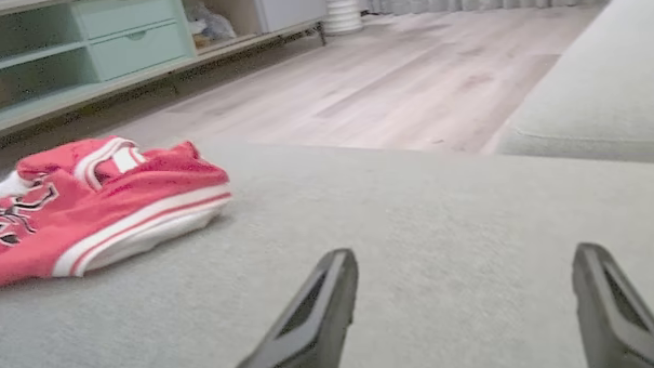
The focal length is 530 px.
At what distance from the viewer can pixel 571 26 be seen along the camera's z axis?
2.79 metres

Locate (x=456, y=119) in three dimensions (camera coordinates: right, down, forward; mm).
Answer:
(427, -217, 1754)

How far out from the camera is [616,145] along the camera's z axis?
54.4cm

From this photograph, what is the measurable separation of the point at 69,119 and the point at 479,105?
5.862ft

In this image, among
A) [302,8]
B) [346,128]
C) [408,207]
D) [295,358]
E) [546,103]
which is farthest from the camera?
[302,8]

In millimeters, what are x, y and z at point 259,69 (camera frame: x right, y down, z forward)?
(-329, -587, 2976)

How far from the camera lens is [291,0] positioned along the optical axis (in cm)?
303.3

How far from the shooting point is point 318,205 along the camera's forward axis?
0.43 metres

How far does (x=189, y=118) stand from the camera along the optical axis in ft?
7.63

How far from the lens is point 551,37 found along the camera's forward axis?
2.61 meters

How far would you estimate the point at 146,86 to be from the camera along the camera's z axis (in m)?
2.86

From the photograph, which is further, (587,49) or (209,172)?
(587,49)

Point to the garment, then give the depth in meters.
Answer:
[71, 215], 0.430 meters

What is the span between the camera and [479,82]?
6.848 ft

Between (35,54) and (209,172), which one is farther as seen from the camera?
(35,54)

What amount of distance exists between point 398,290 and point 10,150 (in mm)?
2374

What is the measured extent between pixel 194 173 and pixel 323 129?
1471 millimetres

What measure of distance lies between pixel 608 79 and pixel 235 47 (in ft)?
7.64
